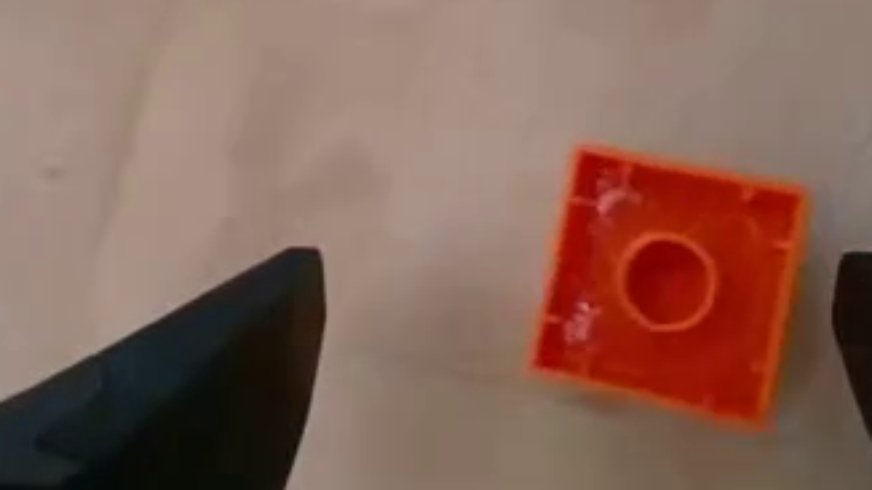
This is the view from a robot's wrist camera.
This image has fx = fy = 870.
The fingertips would draw even with the red-orange square block after a forward move of 0.9 cm.
The arm's lateral step to align the jaws with the red-orange square block is 1.3 cm right.
